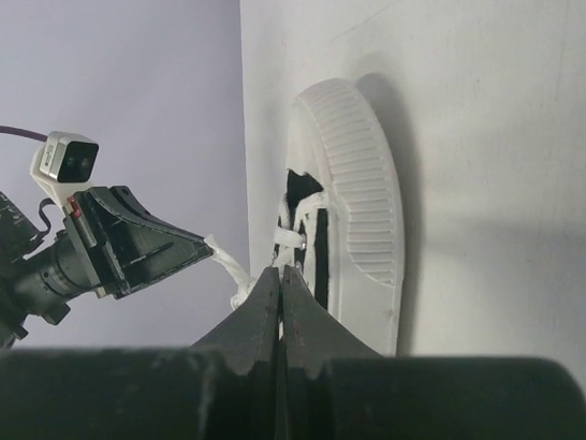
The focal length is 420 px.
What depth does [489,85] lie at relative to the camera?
13.6 cm

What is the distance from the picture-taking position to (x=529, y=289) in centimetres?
12.4

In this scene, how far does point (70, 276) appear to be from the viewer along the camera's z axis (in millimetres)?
367

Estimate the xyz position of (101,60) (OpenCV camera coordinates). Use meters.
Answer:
(-0.310, -0.257, 0.671)

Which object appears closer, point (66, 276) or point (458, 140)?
point (458, 140)

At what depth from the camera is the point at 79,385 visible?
0.031 m

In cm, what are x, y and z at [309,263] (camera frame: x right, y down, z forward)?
(0.8, 2.0, 19.7)

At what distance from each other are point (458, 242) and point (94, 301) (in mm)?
732

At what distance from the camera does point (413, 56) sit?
6.95 inches

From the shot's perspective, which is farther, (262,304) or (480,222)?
(480,222)

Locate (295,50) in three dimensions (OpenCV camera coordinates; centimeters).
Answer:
(0.2, -13.6, 33.9)

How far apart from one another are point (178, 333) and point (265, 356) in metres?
0.782

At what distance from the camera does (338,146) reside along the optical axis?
0.188m

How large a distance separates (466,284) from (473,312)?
0.010 m

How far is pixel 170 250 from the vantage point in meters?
0.360

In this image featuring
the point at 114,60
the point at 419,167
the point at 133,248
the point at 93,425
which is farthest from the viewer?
the point at 114,60

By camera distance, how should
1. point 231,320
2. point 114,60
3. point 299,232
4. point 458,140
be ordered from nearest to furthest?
point 231,320, point 458,140, point 299,232, point 114,60

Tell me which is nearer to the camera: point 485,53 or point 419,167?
point 485,53

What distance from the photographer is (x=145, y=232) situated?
36.1cm

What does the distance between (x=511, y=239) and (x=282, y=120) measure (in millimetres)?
294

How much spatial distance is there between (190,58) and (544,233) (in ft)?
2.288

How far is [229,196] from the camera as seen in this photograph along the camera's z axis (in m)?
0.773

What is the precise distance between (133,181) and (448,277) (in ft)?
2.158
